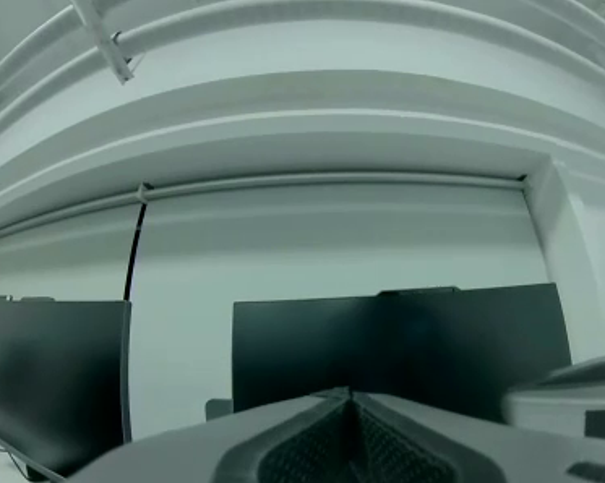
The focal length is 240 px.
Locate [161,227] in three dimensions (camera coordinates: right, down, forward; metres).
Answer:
(-0.574, -0.067, 0.970)

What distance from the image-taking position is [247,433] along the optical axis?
64 millimetres

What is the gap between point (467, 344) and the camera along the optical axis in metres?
0.26

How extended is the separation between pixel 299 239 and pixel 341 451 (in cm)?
79.2

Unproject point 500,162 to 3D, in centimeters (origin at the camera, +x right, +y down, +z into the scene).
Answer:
(78.9, -35.8, 80.0)

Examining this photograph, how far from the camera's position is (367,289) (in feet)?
2.52

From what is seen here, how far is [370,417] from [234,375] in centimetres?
26.2

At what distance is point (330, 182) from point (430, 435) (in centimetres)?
94.0

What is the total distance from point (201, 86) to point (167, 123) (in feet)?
0.71

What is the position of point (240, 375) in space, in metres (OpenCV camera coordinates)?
(-0.085, 0.169, 0.289)

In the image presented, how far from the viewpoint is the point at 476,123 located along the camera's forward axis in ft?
2.53

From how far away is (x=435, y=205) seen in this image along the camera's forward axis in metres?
0.87

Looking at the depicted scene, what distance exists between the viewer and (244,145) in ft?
2.80

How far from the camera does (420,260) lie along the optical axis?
78.7 centimetres

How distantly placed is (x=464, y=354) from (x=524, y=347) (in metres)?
0.11

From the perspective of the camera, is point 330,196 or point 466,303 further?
point 330,196

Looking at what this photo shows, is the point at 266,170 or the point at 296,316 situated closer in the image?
the point at 296,316

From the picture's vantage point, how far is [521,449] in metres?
0.03

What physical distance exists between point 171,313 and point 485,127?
1359mm

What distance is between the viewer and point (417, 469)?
5.0 cm
